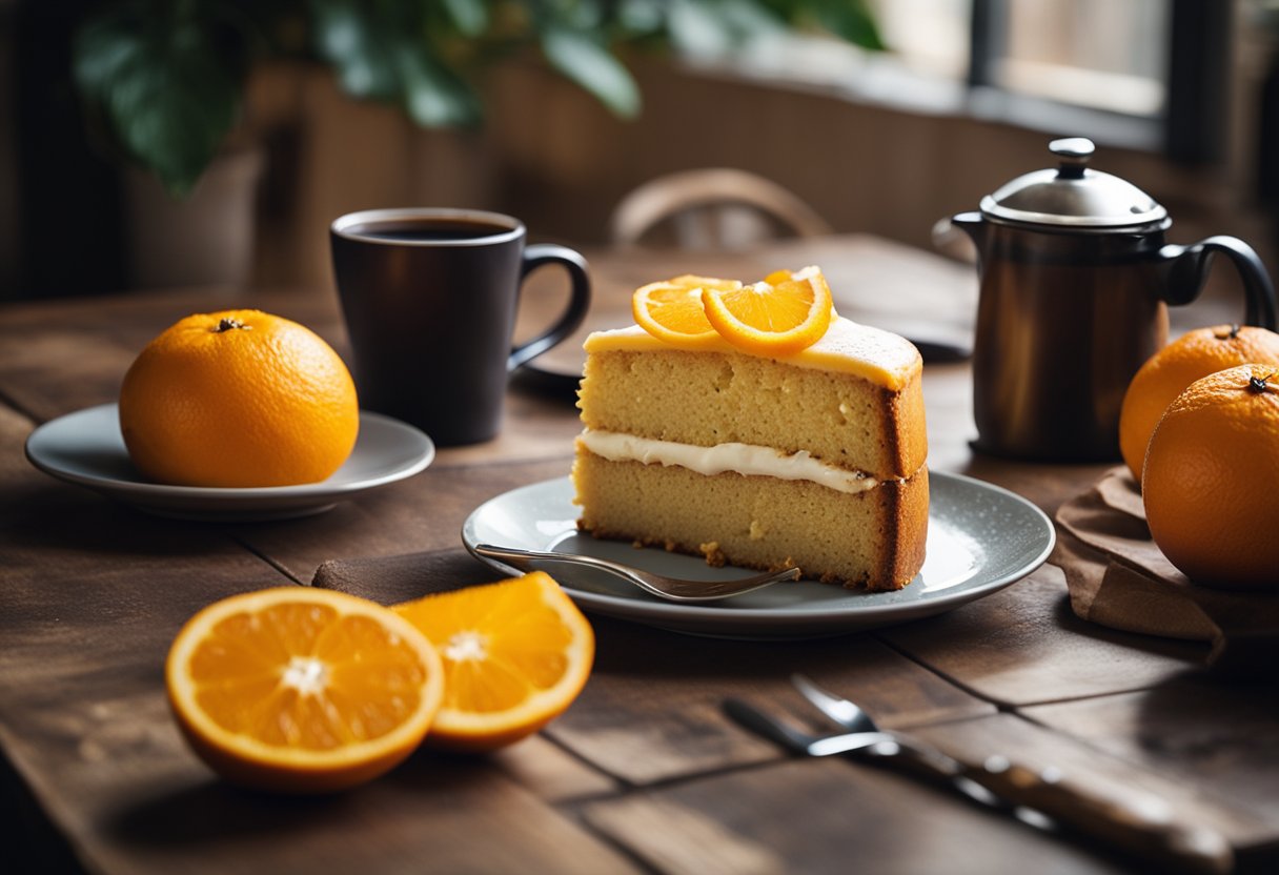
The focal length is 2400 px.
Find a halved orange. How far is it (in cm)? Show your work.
Pixel: (301, 689)
Edges: (167, 684), (442, 693)
Size in the image = √((442 - 167)² + (693 - 684)²) = 275 px
Physical size ≈ 7.6 cm
Depth = focal length · physical size / size in the image = 2400 · 7.6 / 275 = 66.3 cm
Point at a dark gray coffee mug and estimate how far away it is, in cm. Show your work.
Pixel: (442, 312)
Edges: (410, 210), (480, 441)
Size in the image = √((480 - 410)² + (441 - 210)²) = 241 px
Physical size ≈ 9.8 cm
Depth = focal length · physical size / size in the image = 2400 · 9.8 / 241 = 97.6 cm
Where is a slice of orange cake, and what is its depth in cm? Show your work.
Pixel: (757, 448)
Edges: (581, 409), (926, 481)
Size in the image = √((926 - 581)² + (481 - 409)²) = 352 px
Physical size ≈ 12.3 cm
Depth = focal length · physical size / size in the image = 2400 · 12.3 / 352 = 83.9 cm
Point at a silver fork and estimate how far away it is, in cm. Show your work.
Pixel: (640, 574)
Edges: (471, 551), (798, 577)
Size in the image = √((798 - 471)² + (577 - 551)²) = 328 px
Physical size ≈ 10.7 cm
Depth = focal length · physical size / size in the image = 2400 · 10.7 / 328 = 78.3 cm
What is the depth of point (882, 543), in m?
0.805
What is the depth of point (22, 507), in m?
0.901
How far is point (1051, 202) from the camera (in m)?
0.957
